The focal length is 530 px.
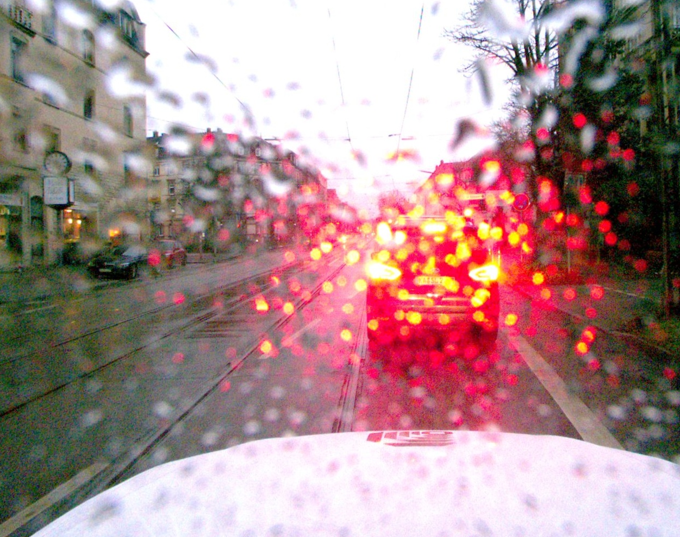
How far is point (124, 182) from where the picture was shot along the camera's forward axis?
125 ft

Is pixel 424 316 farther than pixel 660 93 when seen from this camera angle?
No

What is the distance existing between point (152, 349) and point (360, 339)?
3039mm

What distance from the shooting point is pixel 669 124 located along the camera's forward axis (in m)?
7.45

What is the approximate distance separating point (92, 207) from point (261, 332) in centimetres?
2899

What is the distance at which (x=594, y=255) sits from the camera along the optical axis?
66.1 ft

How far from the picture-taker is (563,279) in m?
14.8

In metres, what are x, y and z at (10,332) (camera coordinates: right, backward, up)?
(-5.58, -9.99, -1.04)

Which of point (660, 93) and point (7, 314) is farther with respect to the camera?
point (7, 314)

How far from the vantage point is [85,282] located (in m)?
23.1

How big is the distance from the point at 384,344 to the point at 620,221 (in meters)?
13.5

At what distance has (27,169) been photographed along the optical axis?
26207 mm

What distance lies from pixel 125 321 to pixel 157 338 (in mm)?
2382

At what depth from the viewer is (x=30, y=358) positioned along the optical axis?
299 inches

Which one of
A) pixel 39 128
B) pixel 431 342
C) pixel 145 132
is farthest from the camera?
pixel 145 132

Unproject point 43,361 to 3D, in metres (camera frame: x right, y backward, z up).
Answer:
(-3.68, -7.32, -1.14)

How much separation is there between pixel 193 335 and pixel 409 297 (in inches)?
145

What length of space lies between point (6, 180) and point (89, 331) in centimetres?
1969

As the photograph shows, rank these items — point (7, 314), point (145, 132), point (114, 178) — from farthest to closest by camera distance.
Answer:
1. point (145, 132)
2. point (114, 178)
3. point (7, 314)

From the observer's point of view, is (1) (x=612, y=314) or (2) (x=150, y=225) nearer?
(1) (x=612, y=314)

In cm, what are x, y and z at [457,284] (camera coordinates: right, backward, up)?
(155, -667, -20)

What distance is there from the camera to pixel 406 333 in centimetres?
673

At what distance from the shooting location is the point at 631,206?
16.4 meters
